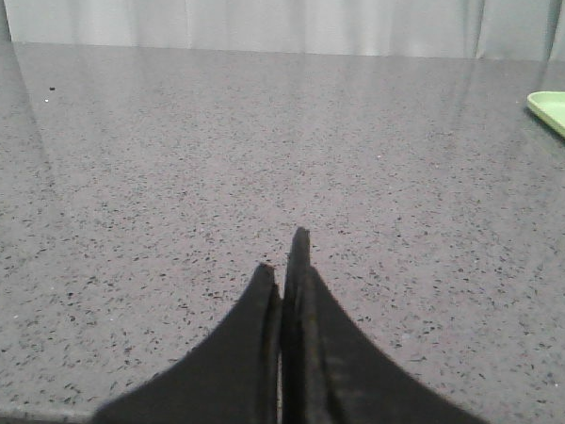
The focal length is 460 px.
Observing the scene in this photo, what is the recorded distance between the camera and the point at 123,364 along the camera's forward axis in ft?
0.613

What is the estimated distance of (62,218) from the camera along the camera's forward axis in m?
0.282

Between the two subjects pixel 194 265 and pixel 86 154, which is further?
pixel 86 154

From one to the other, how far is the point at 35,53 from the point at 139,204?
1.748 feet

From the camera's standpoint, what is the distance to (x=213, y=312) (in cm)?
21.2

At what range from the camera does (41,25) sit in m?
0.731

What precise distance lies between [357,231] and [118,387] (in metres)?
0.150

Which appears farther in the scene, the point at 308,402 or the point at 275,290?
the point at 275,290

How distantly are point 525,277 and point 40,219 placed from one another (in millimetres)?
273

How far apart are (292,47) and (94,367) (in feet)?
2.043

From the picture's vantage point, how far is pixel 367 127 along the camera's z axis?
0.422m

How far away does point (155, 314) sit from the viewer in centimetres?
21.1

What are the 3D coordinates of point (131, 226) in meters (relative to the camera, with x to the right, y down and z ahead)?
(-0.089, 0.008, 0.274)

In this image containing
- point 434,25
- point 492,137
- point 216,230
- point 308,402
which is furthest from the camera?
point 434,25

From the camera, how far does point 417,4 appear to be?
66.5 cm

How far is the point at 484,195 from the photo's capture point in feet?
1.011

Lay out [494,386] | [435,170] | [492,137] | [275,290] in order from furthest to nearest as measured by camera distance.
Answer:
[492,137], [435,170], [494,386], [275,290]

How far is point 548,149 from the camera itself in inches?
14.87

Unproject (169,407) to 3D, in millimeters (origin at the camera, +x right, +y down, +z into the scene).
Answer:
(-13, 23, 56)

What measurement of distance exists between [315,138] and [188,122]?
12.5 centimetres

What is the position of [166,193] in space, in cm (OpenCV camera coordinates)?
(-7.8, -1.2, 31.1)

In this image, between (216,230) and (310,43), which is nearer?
(216,230)

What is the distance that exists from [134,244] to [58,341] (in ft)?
0.233
